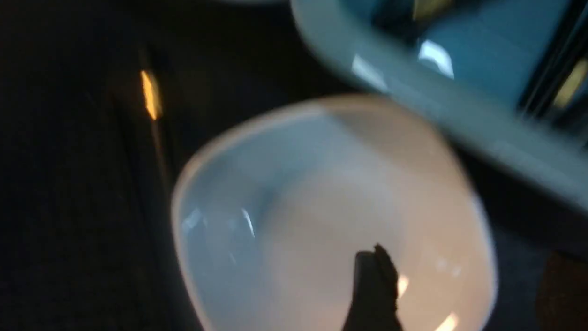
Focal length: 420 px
Checking the spot at [244, 264] against the spot at [387, 108], the one with less depth is the spot at [387, 108].
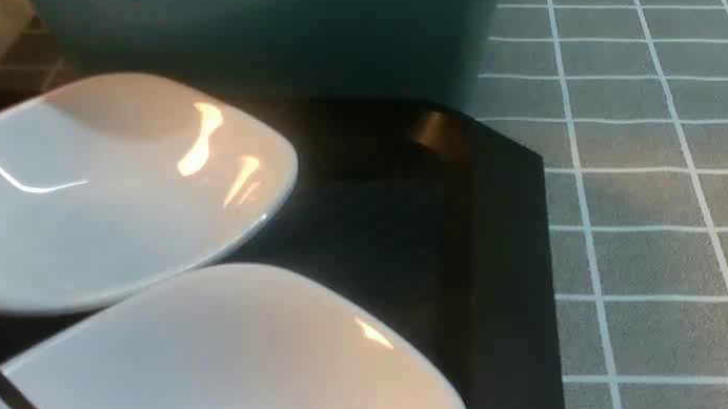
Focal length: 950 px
Checking the spot at [504, 162] against the spot at [534, 382], the one with less depth is the spot at [534, 382].
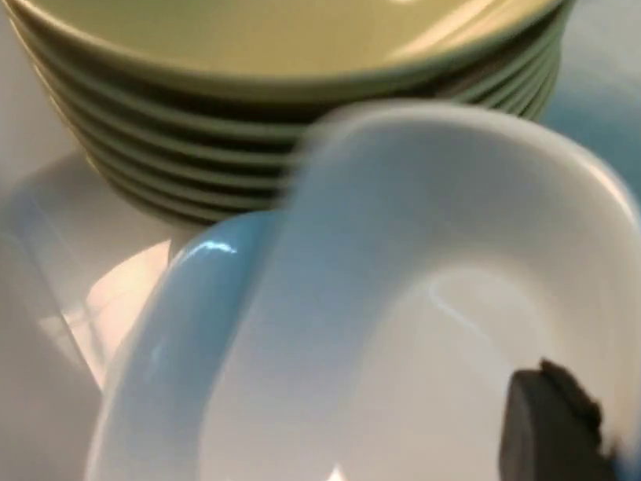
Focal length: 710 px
Checking the spot at [74, 241] against the spot at [309, 13], the one with less depth is the spot at [309, 13].
